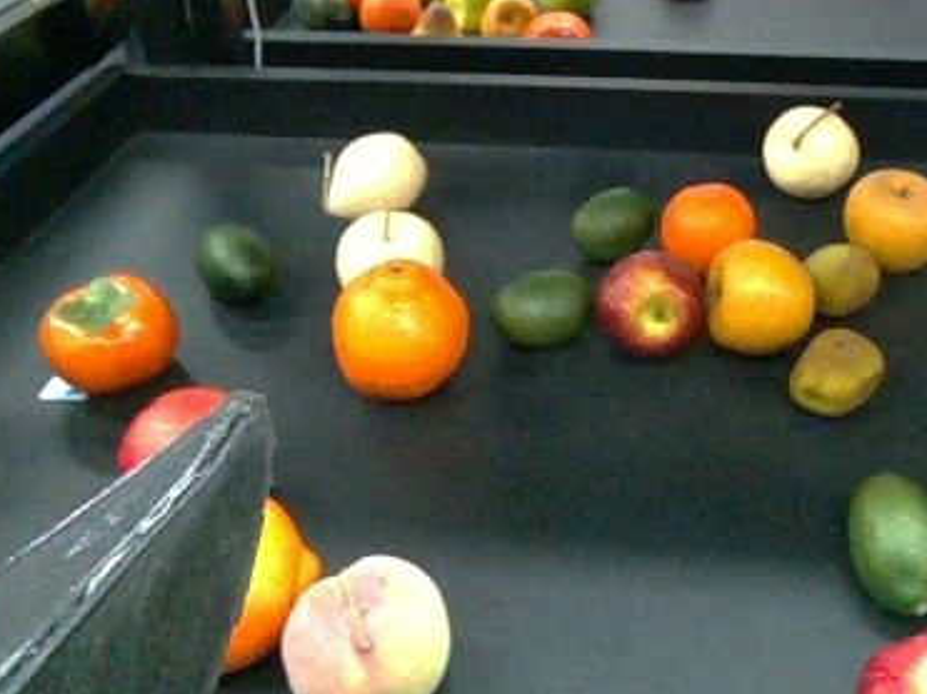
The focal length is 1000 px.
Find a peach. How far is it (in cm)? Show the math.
Location: (368, 640)
Opposite edges: (290, 683), (444, 606)
Size in the image = √((444 − 290)² + (683 − 606)²) = 172 px
True size ≈ 8.3 cm
Depth = focal length × true size / size in the image = 1000 × 8.3 / 172 = 48.3 cm
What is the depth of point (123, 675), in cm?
7.5
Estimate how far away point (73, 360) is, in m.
0.680
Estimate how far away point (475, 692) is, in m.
0.528
